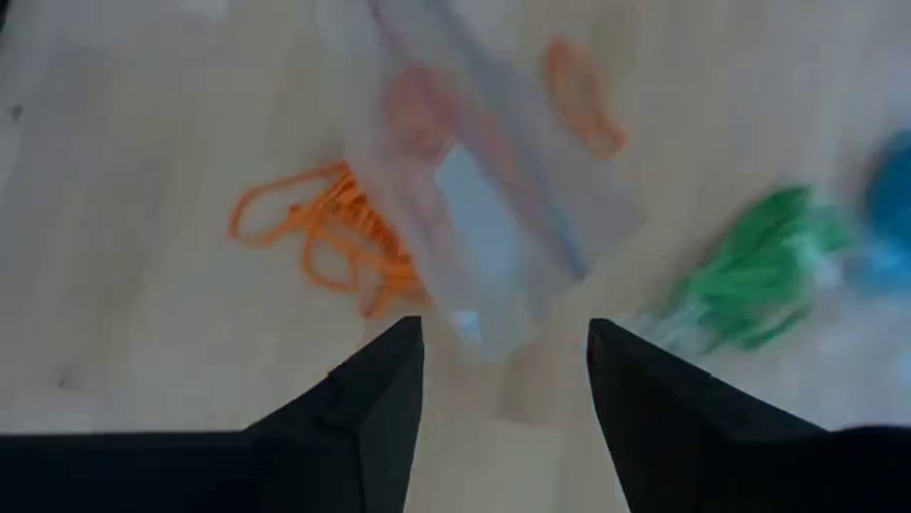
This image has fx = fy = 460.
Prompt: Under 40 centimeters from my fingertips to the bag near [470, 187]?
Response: yes

